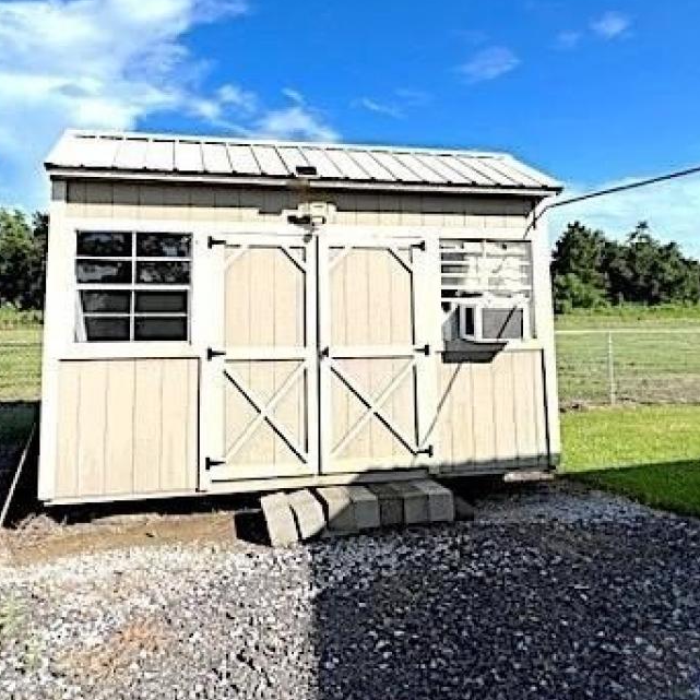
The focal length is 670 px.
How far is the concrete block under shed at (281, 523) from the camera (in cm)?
462.1
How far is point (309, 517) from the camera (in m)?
4.680
